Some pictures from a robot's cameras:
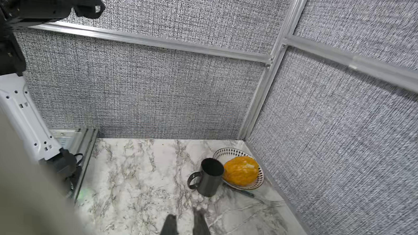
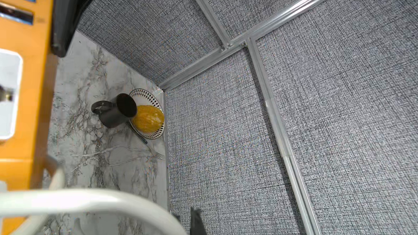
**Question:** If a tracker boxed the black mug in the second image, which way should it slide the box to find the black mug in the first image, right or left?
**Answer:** right

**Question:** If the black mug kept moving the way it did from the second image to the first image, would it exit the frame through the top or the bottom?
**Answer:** the bottom

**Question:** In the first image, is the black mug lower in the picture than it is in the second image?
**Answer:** yes

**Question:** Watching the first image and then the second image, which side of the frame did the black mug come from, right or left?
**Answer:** right

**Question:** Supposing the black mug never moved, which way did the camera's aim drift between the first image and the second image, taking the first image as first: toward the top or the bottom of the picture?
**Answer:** the bottom

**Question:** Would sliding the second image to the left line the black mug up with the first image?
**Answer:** no

